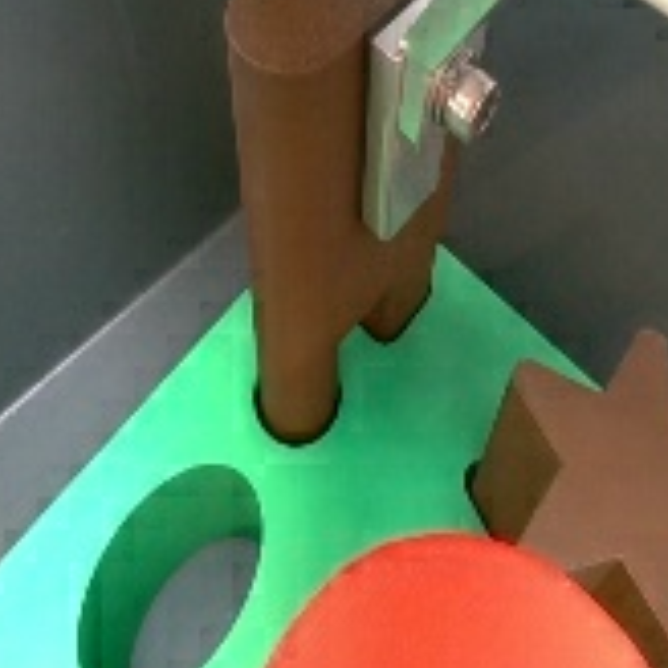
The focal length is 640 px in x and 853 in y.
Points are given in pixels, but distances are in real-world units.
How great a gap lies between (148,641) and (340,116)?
0.495 ft

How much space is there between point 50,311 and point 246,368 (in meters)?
0.100

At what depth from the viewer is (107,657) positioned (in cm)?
18.7

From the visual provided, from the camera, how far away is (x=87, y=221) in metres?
0.243

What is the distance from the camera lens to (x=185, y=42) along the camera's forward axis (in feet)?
0.790

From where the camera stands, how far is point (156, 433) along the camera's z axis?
0.616ft

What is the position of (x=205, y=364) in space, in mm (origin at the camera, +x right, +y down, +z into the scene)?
(-39, 7, 195)

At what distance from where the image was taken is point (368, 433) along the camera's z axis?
7.30 inches

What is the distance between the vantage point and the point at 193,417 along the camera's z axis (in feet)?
0.622

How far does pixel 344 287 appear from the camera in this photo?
0.150 metres

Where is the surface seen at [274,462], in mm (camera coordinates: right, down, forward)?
(-17, 27, 184)

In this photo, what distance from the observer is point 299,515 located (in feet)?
0.578

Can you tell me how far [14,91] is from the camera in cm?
20.8

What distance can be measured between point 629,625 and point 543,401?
0.036 m

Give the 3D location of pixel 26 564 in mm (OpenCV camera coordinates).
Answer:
(-83, 46, 172)

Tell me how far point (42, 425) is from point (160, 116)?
10.2 centimetres

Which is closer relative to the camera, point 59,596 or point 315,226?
point 315,226

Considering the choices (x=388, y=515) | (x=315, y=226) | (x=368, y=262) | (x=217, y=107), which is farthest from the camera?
(x=217, y=107)

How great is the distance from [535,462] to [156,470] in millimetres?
105

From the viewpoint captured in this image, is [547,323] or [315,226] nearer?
[315,226]

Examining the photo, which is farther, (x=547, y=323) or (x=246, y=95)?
(x=547, y=323)

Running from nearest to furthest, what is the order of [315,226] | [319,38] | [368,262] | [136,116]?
[319,38] → [315,226] → [368,262] → [136,116]

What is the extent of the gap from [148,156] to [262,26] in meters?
0.154
